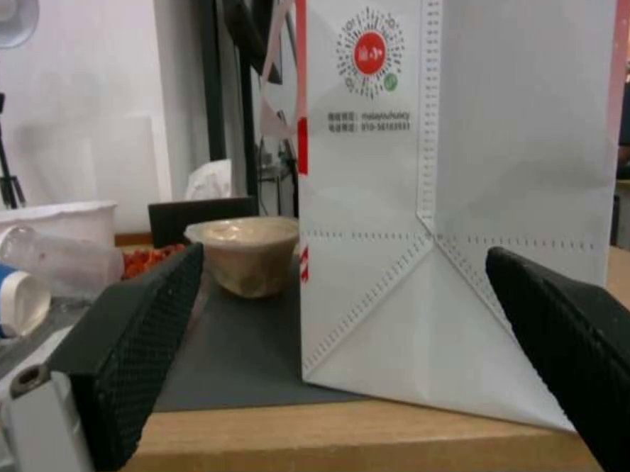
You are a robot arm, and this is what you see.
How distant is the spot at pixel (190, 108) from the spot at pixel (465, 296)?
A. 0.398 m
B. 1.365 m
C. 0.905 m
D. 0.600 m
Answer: C
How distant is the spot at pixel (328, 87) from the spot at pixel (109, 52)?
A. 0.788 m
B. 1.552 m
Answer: A
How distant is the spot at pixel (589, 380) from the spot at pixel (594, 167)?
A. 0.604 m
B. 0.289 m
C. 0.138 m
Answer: C
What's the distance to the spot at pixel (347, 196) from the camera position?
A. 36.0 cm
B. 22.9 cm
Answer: B
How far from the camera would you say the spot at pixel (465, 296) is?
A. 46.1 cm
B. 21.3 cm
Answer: B
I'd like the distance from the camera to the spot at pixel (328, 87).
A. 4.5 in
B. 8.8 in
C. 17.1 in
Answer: B
